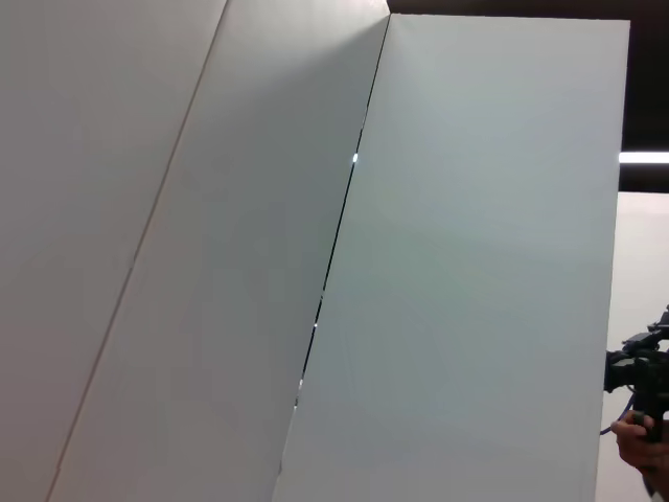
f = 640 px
- Which one is farther, camera-wise: the surface at (66, 336) or the surface at (526, 40)?
- The surface at (526, 40)
- Which one is farther, camera-wise: the surface at (636, 91) or the surface at (463, 61)?
- The surface at (636, 91)
- Which one is farther, camera-wise: the surface at (160, 318) or the surface at (49, 270)?
- The surface at (160, 318)
- What's the distance from my viewpoint to the surface at (395, 95)? I need it in centimetres.
- Around 108.6 centimetres
